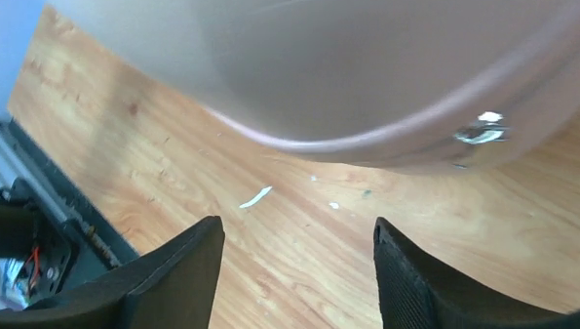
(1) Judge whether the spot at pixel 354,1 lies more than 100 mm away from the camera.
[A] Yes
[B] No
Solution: B
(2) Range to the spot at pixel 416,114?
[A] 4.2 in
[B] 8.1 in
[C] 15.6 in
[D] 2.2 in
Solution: A
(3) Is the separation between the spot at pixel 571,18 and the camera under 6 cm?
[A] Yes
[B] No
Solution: B
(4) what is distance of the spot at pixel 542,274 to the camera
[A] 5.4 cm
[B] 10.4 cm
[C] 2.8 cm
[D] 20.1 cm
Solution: D
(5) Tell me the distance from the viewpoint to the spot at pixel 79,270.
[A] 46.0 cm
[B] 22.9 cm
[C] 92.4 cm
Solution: A
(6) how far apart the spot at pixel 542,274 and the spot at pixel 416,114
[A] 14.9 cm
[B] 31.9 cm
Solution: A
